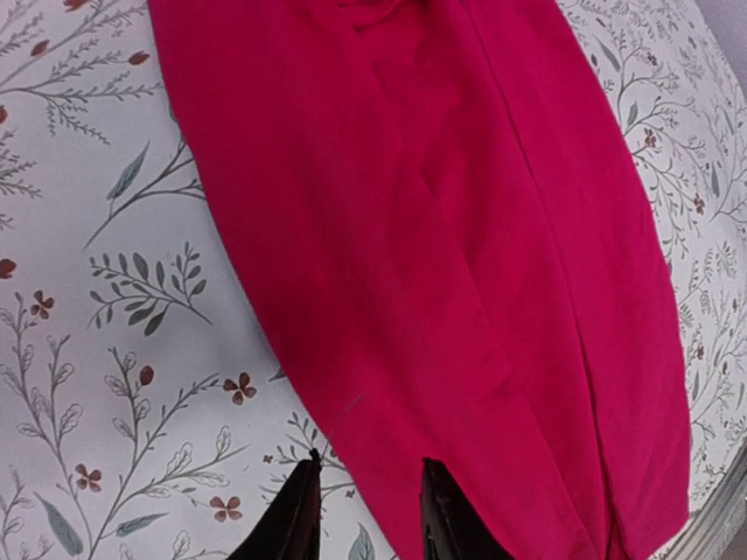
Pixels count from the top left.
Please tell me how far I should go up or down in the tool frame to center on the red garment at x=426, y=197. up by 4.6 centimetres
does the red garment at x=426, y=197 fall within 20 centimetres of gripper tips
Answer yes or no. yes
